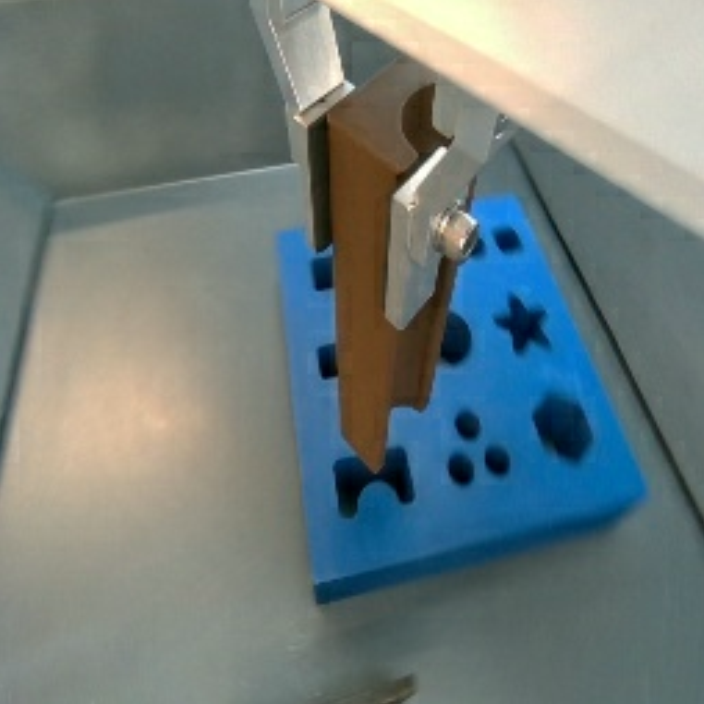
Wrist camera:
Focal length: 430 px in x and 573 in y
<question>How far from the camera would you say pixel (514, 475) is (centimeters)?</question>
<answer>29.4</answer>
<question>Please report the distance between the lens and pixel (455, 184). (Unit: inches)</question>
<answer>4.2</answer>
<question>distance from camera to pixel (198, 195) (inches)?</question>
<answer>18.8</answer>
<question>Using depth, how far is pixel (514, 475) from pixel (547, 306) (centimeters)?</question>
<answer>12.3</answer>
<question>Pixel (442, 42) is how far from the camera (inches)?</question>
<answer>3.1</answer>
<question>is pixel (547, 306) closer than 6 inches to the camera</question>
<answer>No</answer>
